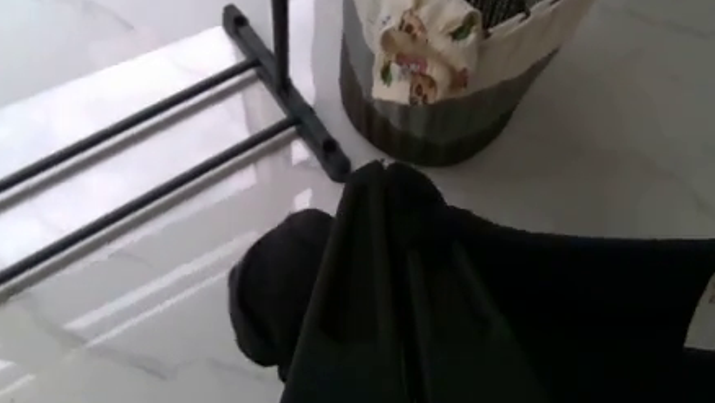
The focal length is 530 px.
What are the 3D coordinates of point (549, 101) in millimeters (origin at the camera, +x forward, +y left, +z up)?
(1021, -364, 191)

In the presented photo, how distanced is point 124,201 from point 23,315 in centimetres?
21.8

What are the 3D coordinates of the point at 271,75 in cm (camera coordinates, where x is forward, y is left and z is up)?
(92.6, 15.3, 22.2)

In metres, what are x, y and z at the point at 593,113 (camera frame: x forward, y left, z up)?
(1.022, -0.448, 0.169)

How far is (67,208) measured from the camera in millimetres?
823

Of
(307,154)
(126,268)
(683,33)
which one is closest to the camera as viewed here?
(126,268)

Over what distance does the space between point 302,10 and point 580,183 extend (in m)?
0.621

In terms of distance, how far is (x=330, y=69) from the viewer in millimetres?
994

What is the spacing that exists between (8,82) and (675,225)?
119.7cm

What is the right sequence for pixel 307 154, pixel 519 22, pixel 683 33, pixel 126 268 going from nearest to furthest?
1. pixel 519 22
2. pixel 126 268
3. pixel 307 154
4. pixel 683 33

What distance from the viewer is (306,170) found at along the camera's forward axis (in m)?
0.902

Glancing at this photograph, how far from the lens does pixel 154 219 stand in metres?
0.834

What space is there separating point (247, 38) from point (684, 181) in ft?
2.763

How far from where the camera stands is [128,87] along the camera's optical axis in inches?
36.49

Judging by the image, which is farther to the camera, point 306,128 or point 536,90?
point 536,90

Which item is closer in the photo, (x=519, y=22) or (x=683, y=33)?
(x=519, y=22)

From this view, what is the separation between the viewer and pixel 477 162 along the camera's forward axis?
0.949 metres

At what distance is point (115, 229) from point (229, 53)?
38.8 centimetres

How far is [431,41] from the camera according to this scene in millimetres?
464

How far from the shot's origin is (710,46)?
1.125 metres

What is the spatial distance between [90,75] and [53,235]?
0.306 meters

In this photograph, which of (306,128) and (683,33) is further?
(683,33)

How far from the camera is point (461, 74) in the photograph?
0.479m
